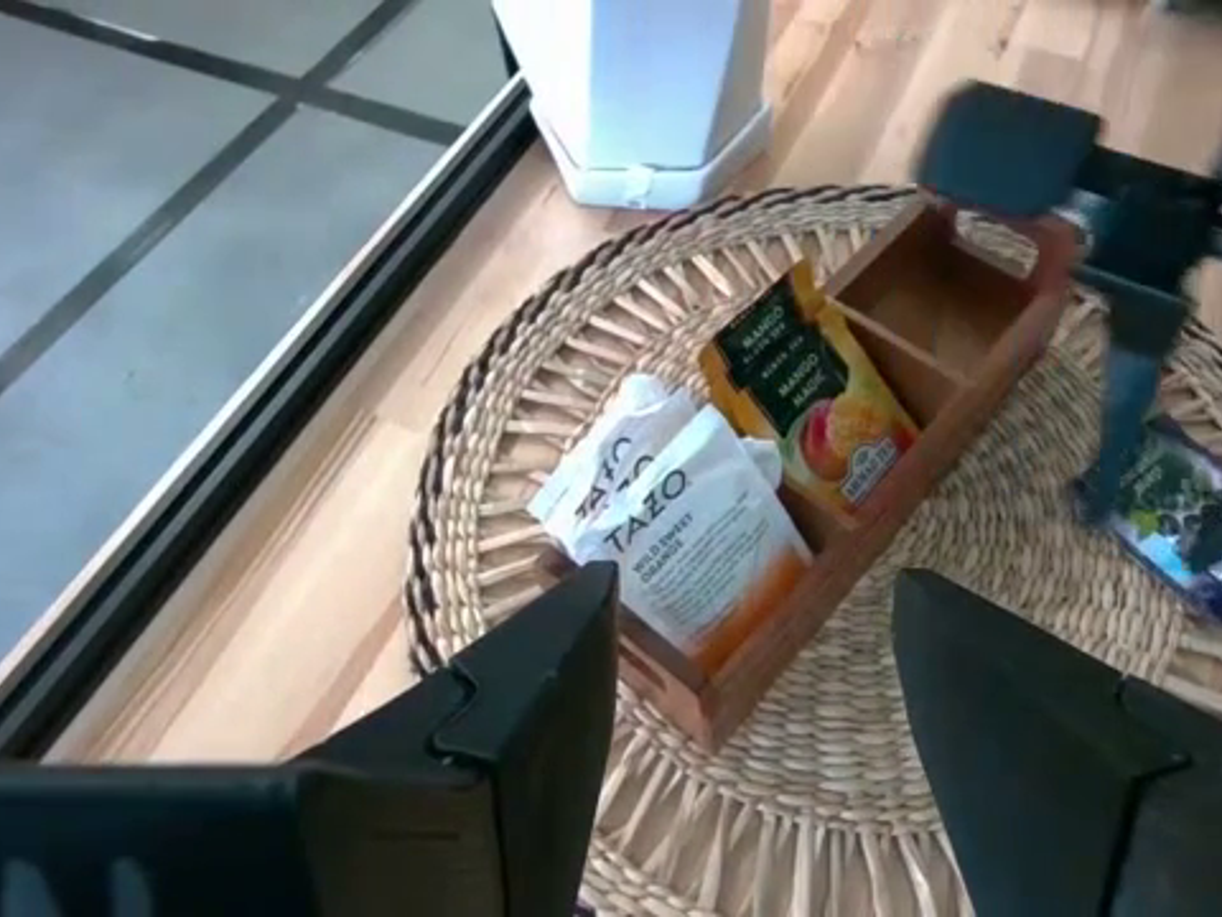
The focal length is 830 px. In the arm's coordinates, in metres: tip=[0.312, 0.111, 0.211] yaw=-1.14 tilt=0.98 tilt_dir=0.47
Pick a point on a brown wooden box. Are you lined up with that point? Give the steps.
Brown wooden box: at (882, 497)
Going straight down, the gripper lands at: (764, 878)
Offset right in the picture ≈ 0.047 m
Offset up in the picture ≈ 0.116 m
Picture right, in the arm's axes = (cos(yaw), sin(yaw)) = (cos(-1.14), sin(-1.14)) = (0.418, -0.909)
Picture up, in the arm's axes = (-sin(yaw), cos(yaw)) = (0.909, 0.418)
Move = offset right × picture right + offset up × picture up = 0.047 × (0.418, -0.909) + 0.116 × (0.909, 0.418) = (0.125, 0.006) m
New position = tip + move = (0.312, 0.111) + (0.125, 0.006) = (0.437, 0.117) m
Length of the move = √(0.125² + 0.006²) = 0.125 m
Lined up (within 0.02 m)? 0.125 ≥ 0.02, so no
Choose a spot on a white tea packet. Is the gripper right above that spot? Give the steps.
White tea packet: at (673, 518)
Going straight down, the gripper lands at: (764, 878)
Offset right in the picture ≈ -0.025 m
Offset up in the picture ≈ 0.090 m
Picture right, in the arm's axes = (cos(yaw), sin(yaw)) = (cos(-1.14), sin(-1.14)) = (0.418, -0.909)
Picture up, in the arm's axes = (-sin(yaw), cos(yaw)) = (0.909, 0.418)
Move = offset right × picture right + offset up × picture up = -0.025 × (0.418, -0.909) + 0.090 × (0.909, 0.418) = (0.071, 0.060) m
New position = tip + move = (0.312, 0.111) + (0.071, 0.060) = (0.383, 0.171) m
Length of the move = √(0.071² + 0.060²) = 0.093 m
Lined up (within 0.02 m)? 0.093 ≥ 0.02, so no
